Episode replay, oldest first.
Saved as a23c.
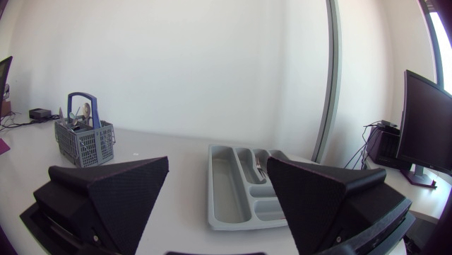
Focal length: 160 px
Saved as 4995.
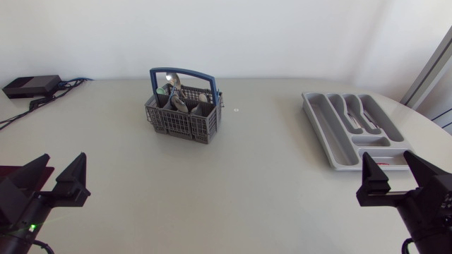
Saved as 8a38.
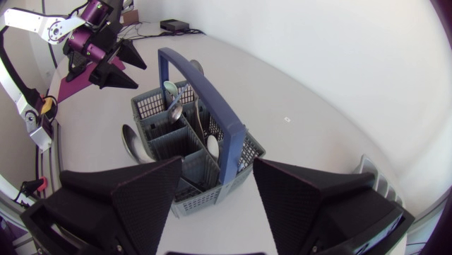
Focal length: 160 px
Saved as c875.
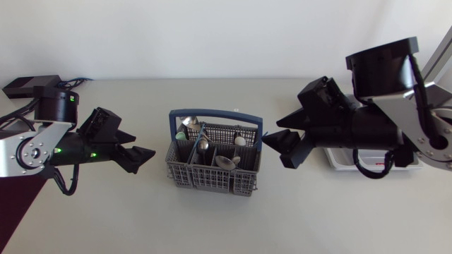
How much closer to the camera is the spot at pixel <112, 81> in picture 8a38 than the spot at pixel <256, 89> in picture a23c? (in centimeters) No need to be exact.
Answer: 53 cm.
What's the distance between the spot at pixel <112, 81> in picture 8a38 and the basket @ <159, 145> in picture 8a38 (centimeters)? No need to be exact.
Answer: 16 cm.
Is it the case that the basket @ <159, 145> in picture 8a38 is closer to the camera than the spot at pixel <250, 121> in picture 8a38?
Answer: Yes.
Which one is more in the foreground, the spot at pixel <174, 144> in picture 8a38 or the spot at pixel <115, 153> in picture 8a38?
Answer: The spot at pixel <174, 144> in picture 8a38.
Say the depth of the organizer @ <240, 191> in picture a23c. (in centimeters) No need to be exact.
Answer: 36 cm.
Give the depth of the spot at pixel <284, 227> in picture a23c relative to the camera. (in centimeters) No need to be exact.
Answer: 26 cm.
